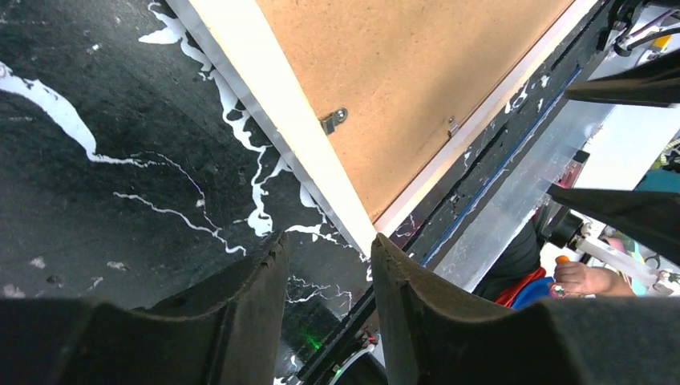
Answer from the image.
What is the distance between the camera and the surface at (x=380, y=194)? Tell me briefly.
Somewhere near 22.0 centimetres.
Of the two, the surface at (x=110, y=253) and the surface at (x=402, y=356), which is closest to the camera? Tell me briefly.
The surface at (x=402, y=356).
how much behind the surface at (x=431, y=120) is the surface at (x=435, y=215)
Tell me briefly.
Estimated 14.0 centimetres.
